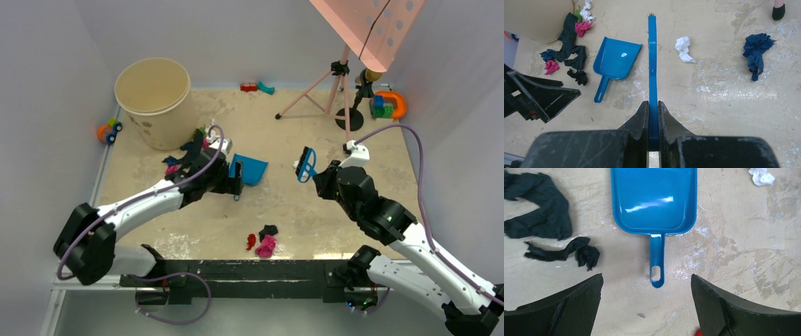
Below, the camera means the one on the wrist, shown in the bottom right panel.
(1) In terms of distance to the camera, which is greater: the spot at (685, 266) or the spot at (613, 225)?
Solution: the spot at (685, 266)
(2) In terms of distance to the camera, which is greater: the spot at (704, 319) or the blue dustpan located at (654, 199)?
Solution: the blue dustpan located at (654, 199)
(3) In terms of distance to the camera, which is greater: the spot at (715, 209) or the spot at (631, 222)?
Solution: the spot at (715, 209)
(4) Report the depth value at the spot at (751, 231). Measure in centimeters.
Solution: 26.8 cm
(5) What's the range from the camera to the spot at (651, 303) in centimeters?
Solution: 23.6 cm
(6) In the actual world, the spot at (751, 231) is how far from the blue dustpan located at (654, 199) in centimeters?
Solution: 18.6 cm
